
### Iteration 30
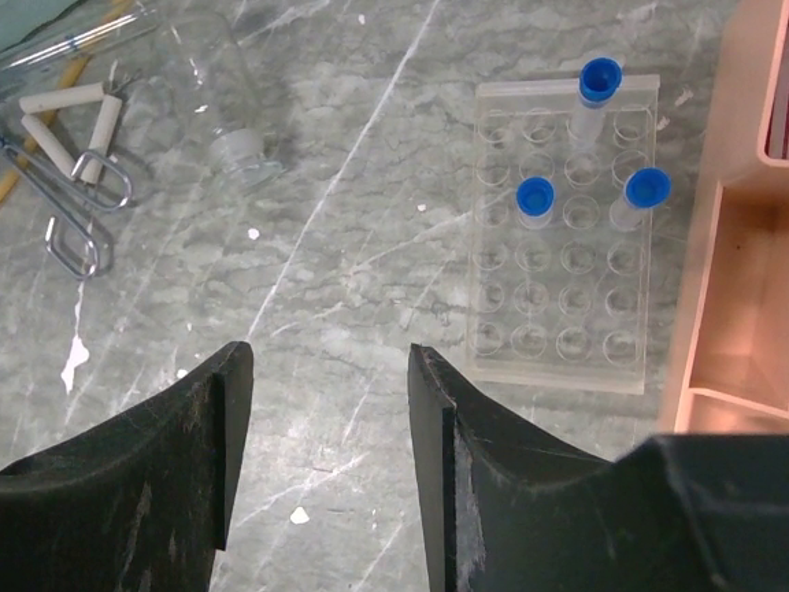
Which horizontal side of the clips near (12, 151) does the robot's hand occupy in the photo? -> right
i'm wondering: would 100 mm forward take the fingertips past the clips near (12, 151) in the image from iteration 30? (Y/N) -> N

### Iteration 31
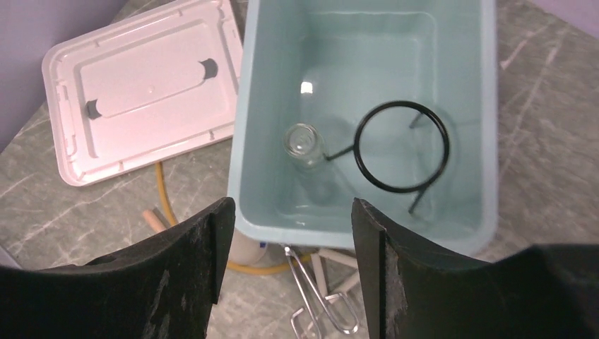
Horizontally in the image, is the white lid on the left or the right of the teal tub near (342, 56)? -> left
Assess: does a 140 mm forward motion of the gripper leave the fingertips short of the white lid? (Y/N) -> Y
